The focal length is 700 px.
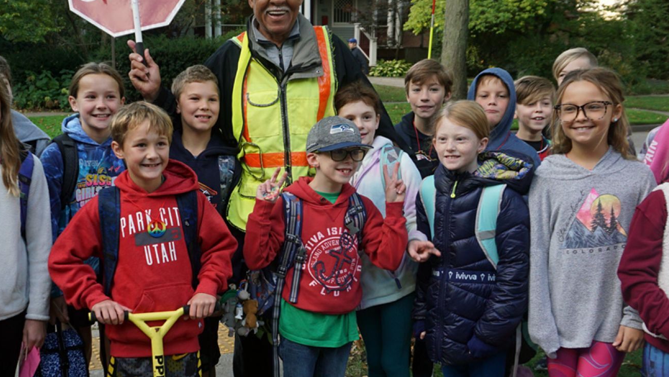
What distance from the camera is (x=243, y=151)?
380cm

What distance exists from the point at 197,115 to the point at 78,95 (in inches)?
24.4

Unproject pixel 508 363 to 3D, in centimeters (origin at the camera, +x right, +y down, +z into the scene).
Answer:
(93, 94, 386)

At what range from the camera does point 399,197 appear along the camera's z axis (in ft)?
11.0

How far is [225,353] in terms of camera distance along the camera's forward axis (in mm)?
5255

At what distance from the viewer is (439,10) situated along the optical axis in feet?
76.7

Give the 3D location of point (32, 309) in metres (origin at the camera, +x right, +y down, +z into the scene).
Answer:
(-1.42, 0.57, 3.26)

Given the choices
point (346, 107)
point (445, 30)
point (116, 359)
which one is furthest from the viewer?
point (445, 30)

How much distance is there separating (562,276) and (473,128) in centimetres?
78

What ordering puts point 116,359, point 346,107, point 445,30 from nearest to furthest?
1. point 116,359
2. point 346,107
3. point 445,30

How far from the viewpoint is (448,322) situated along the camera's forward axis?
133 inches

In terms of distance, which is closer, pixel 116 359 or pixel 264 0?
pixel 116 359

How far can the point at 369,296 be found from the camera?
3.58 metres

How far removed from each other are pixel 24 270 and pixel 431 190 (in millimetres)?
1991

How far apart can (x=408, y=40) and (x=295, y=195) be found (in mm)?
29862

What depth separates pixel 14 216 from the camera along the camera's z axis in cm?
322

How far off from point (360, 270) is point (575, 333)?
1.01 metres

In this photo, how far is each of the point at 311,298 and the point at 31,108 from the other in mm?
18359

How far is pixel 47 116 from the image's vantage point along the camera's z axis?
17.7m

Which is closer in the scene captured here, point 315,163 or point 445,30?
point 315,163

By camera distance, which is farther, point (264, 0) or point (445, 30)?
point (445, 30)

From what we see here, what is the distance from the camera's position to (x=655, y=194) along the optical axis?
312 centimetres

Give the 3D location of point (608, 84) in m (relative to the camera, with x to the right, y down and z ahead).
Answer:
(1.27, -0.48, 3.32)
